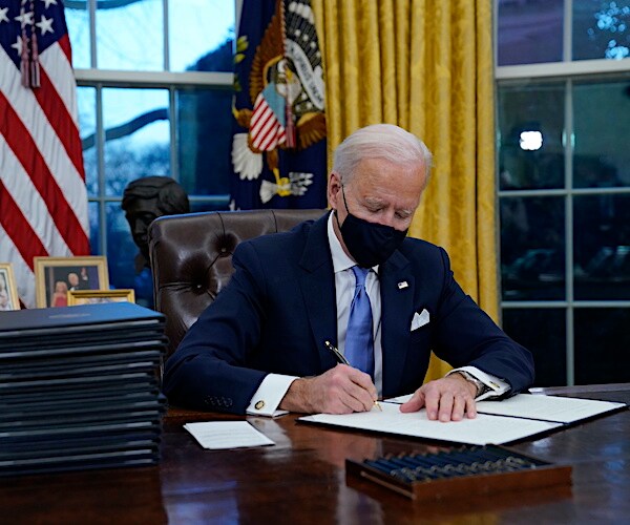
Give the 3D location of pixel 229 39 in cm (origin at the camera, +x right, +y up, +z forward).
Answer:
(-36, 93, 374)

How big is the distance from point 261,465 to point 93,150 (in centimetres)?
268

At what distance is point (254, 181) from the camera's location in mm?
3463

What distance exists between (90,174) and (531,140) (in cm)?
183

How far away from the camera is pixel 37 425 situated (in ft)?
3.69

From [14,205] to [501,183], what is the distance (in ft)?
6.43

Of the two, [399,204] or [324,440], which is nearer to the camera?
[324,440]

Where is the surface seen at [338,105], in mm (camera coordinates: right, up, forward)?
(91, 607, 3457)

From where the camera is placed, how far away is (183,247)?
2371 mm

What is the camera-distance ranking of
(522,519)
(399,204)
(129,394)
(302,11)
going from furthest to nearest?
(302,11) → (399,204) → (129,394) → (522,519)

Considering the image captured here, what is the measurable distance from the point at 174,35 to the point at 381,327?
207 centimetres

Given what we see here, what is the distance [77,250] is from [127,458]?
2190 mm

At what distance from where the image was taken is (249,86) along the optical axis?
3461 millimetres

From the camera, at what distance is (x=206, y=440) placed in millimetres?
1332

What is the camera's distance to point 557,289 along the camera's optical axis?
3.78 metres

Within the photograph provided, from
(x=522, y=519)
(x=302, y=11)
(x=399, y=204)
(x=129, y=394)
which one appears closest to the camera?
(x=522, y=519)

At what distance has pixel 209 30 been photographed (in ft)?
12.2

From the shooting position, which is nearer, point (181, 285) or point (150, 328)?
point (150, 328)

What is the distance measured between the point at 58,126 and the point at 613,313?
2334 millimetres

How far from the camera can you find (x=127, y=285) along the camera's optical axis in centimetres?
368

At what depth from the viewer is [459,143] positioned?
3506 mm

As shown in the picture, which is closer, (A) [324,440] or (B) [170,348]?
(A) [324,440]

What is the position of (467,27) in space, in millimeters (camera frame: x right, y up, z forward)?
(589, 905, 3449)
